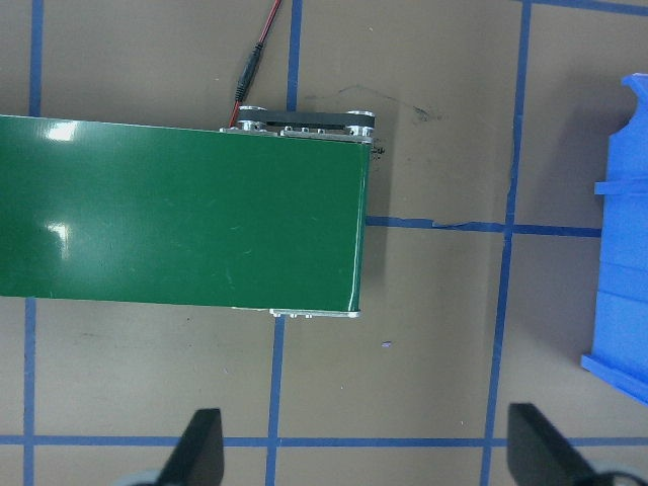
Estimate the camera's range to the spot at x=524, y=108.
49.2 centimetres
Let me know the depth of the spot at x=434, y=100.
48.2 centimetres
Give the depth of the spot at x=561, y=162 relative to the camera.
50.1 centimetres
Which is further off, the spot at x=203, y=247 or the spot at x=575, y=269?
the spot at x=575, y=269
For this image, determine the depth of the spot at x=425, y=313.
50.1 centimetres
Could you estimate how far the spot at x=481, y=440 is from the camera?
52.0 centimetres
In the actual world, the spot at x=434, y=100 is how far from the spot at x=561, y=162?
15.4 centimetres
